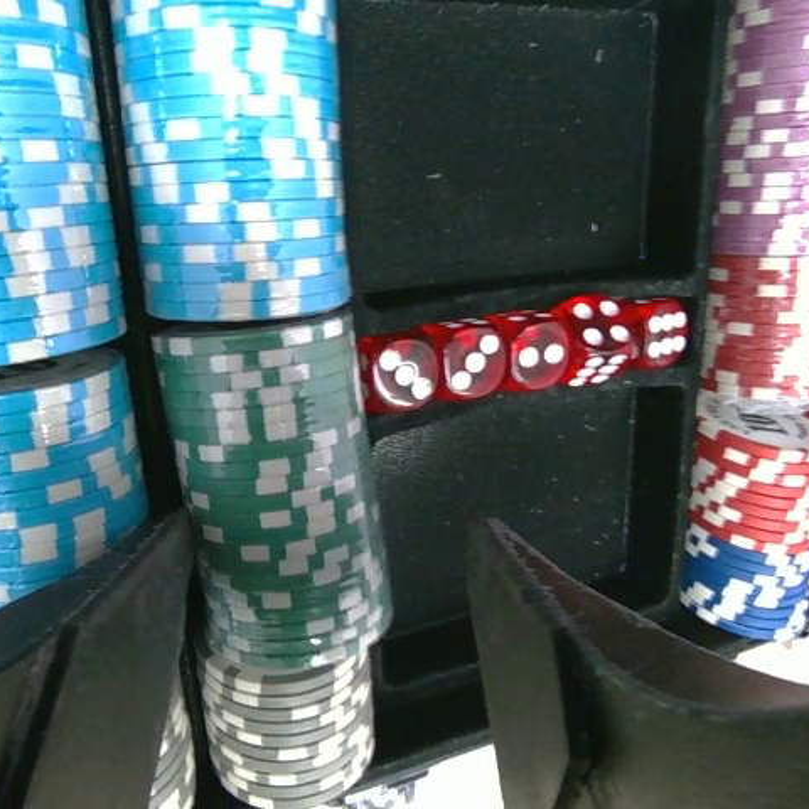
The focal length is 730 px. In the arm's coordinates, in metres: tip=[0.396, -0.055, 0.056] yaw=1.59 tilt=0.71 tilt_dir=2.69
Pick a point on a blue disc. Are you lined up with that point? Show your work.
Blue disc: at (44, 346)
Spot straight below the gripper: (327, 529)
Error right in the picture ≈ -0.049 m
Error up in the picture ≈ 0.041 m
Picture right, in the arm's axes = (cos(yaw), sin(yaw)) = (cos(1.59), sin(1.59)) = (-0.019, 1.000)
Picture up, in the arm's axes = (-sin(yaw), cos(yaw)) = (-1.000, -0.019)
Move = error right * picture right + error up * picture up = -0.049 * (-0.019, 1.000) + 0.041 * (-1.000, -0.019) = (-0.040, -0.050) m
Target = tip + move = (0.396, -0.055) + (-0.040, -0.050) = (0.356, -0.105) m
Length of the move = sqrt((-0.040)^2 + (-0.050)^2) = 0.064 m
Lined up (within 0.02 m)? 0.064 >= 0.02, so no
